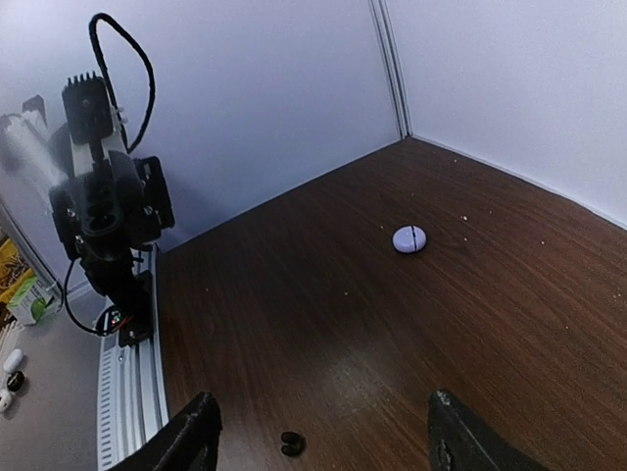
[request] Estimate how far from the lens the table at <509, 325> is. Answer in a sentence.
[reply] The table at <509, 325> is at a depth of 335 mm.
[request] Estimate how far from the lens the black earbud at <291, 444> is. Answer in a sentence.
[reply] The black earbud at <291, 444> is at a depth of 294 mm.
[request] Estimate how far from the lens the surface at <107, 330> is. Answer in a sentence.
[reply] The surface at <107, 330> is at a depth of 509 mm.
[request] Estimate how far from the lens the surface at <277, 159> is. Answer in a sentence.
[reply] The surface at <277, 159> is at a depth of 779 mm.
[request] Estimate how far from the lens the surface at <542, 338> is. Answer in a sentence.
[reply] The surface at <542, 338> is at a depth of 306 mm.
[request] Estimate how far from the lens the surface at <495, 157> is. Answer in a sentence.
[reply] The surface at <495, 157> is at a depth of 621 mm.
